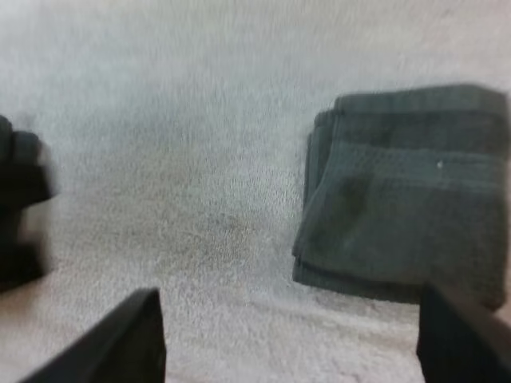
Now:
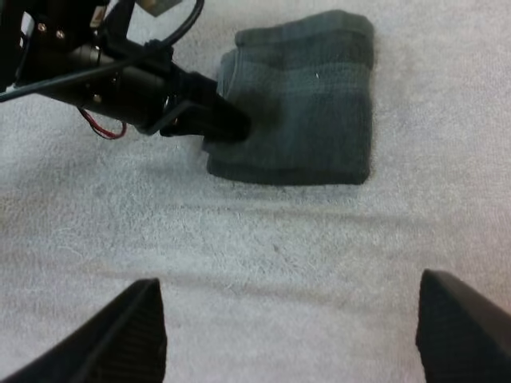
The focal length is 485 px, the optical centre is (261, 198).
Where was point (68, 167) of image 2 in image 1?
[126, 232]
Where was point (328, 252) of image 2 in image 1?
out of view
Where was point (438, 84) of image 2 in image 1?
out of view
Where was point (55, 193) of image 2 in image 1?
[111, 261]
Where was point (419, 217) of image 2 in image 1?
out of view
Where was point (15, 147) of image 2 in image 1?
[72, 200]
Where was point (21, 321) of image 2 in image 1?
out of view
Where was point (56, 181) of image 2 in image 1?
[112, 247]
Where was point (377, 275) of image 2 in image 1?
out of view
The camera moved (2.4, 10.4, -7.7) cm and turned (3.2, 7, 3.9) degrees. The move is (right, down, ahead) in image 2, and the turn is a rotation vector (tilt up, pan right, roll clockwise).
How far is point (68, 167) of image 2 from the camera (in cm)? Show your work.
In image 1: (126, 232)
Lens distortion: small
With the camera's turn undone = (126, 232) rotated by (-3.2, -7, -3.9) degrees = (62, 273)
Shift in y = 273 − 167 = 106 px
Pixels from centre = 273 − 198 = 75 px
Depth = (focal length × move down − pixels from centre × move ahead) / shift = (485 × 10.4 − 75 × (-7.7)) / 106 = (5044 − (-577.5)) / 106 = 5621.5 / 106 = 53.0 cm
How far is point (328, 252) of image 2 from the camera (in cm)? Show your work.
In image 1: out of view, so can't triangulate
Depth by eye ≈ 41.5 cm
